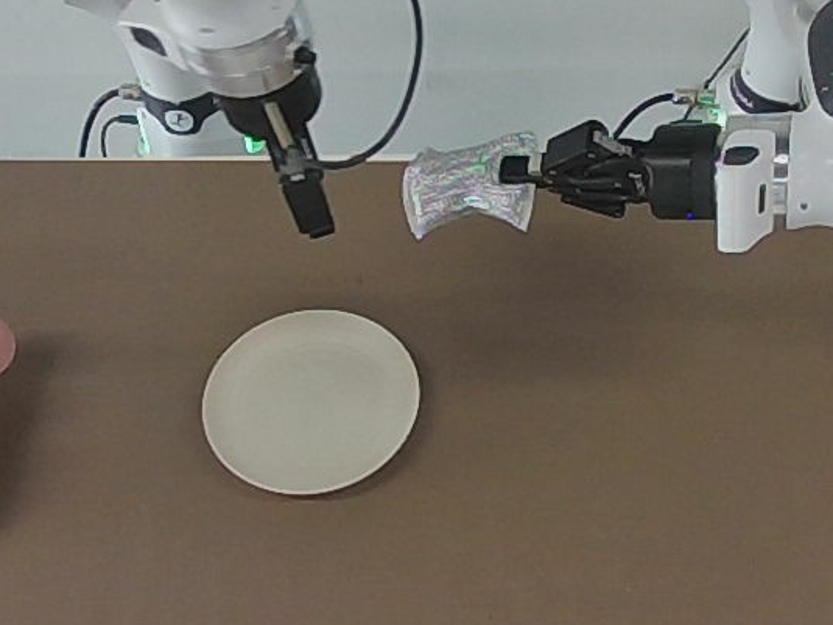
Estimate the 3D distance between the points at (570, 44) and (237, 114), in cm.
131.3
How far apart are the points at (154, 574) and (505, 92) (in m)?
1.32
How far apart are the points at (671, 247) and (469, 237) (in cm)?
24.9
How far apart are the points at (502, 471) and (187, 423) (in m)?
0.34
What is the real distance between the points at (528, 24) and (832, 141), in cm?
124.9
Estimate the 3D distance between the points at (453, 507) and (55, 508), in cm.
39.7
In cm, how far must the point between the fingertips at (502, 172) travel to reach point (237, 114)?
23.4
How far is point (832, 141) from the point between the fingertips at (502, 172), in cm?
26.3
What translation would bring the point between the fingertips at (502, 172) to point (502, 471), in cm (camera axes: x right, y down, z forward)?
0.3, 27.6, 18.6
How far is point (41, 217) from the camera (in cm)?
117.5
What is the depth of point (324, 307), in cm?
110.3
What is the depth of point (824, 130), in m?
0.69
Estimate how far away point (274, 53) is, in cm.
60.3
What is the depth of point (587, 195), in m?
0.78
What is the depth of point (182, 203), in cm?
120.0
